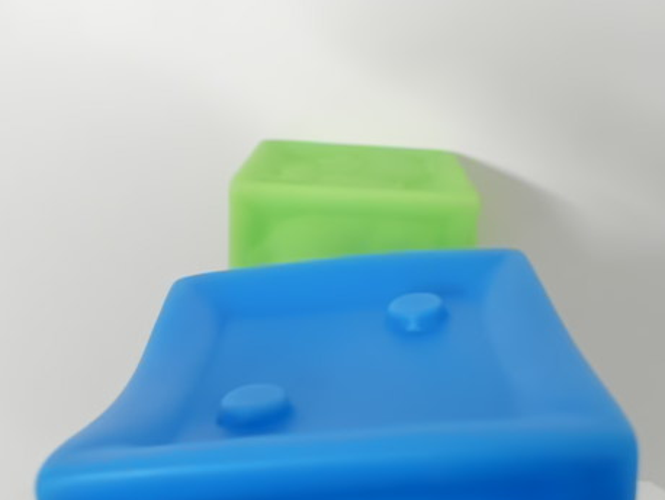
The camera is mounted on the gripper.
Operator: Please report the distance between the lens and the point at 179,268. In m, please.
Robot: The camera is 0.212 m from the point at 179,268.
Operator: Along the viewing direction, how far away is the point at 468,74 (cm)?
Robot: 19.4 cm, roughly.
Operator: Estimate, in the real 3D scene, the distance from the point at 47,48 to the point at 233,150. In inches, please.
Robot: roughly 2.1 in
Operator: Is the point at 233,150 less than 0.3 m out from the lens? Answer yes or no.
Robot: Yes.
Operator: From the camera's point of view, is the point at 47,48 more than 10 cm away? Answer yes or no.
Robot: Yes.
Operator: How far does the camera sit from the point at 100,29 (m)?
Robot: 0.195 m, roughly.
